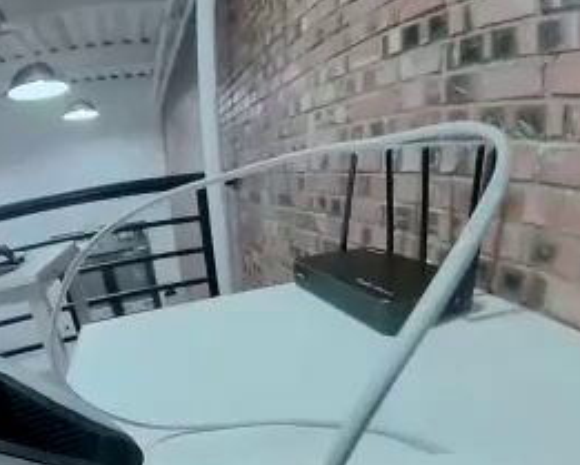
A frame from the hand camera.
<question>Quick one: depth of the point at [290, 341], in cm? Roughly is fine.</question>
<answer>37 cm</answer>
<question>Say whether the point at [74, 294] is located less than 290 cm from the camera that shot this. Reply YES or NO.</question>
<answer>YES</answer>
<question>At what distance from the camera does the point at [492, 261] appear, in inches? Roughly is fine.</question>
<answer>19 in</answer>
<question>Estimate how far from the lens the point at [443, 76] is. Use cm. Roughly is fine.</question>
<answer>55 cm</answer>
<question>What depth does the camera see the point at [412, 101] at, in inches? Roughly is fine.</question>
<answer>25 in</answer>
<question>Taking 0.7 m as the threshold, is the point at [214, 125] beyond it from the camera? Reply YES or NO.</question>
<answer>YES</answer>
